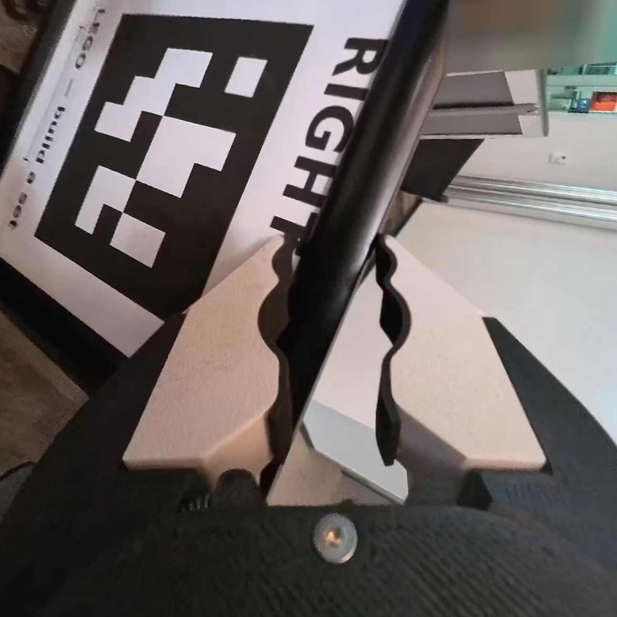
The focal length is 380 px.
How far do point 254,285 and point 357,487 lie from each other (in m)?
4.235

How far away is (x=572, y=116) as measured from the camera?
2.768m

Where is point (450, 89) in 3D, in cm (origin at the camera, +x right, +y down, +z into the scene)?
(12.4, -19.1, 30.5)

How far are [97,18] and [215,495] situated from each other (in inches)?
12.33

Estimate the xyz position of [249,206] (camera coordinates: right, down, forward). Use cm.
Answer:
(-2.6, -4.7, 17.0)

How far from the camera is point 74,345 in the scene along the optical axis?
21.8 centimetres

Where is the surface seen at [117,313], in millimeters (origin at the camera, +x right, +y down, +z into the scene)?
(-98, 0, 206)

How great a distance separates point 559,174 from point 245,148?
151.41 inches

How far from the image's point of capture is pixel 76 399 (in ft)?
4.661

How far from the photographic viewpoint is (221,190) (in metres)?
0.179

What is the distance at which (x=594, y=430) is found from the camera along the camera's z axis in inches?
2.60

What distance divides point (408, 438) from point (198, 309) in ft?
0.189

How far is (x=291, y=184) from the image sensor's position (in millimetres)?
160

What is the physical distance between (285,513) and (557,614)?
33 mm

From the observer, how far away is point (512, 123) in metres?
0.369

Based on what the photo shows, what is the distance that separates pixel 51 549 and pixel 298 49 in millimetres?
187

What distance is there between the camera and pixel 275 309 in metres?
0.103

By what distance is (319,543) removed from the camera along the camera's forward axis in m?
0.053
